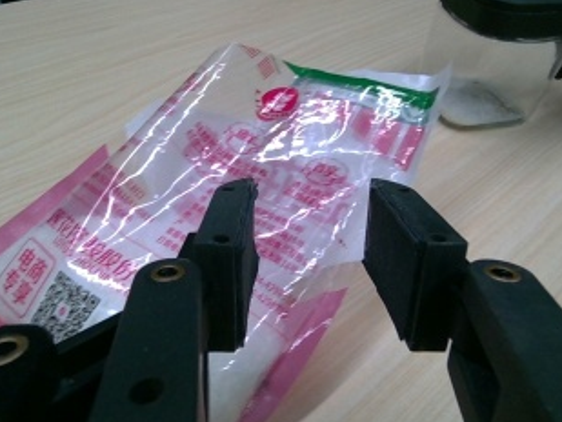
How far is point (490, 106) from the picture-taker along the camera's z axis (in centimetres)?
28.0

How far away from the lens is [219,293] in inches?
3.16

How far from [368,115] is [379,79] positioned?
3.0 cm

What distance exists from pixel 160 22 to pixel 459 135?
0.970 ft

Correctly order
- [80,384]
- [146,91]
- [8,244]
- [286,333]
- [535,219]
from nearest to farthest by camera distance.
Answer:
[80,384] → [286,333] → [8,244] → [535,219] → [146,91]

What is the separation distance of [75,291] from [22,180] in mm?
127

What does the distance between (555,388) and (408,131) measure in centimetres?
15.4

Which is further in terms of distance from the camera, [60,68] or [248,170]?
[60,68]

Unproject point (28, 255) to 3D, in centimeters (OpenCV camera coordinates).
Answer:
(-9.9, 1.8, 15.5)

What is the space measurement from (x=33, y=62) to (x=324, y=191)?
0.292 meters

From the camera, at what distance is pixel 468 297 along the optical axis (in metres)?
0.074

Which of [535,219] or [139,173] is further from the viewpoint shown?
[535,219]

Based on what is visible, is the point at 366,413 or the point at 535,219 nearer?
the point at 366,413

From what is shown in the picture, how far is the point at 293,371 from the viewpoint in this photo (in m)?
0.142

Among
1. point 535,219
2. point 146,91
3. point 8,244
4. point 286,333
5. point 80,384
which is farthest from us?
point 146,91

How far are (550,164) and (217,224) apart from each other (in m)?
0.263

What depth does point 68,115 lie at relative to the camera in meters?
0.275

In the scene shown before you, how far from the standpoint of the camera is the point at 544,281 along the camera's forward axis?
7.75 inches

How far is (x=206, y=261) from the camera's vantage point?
0.257 feet

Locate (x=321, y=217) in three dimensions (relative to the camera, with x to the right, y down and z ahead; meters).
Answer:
(0.017, 0.003, 0.163)

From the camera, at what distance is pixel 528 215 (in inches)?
8.95

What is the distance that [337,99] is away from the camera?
0.668 ft

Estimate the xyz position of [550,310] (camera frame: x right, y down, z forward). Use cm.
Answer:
(4.5, 1.6, 6.5)
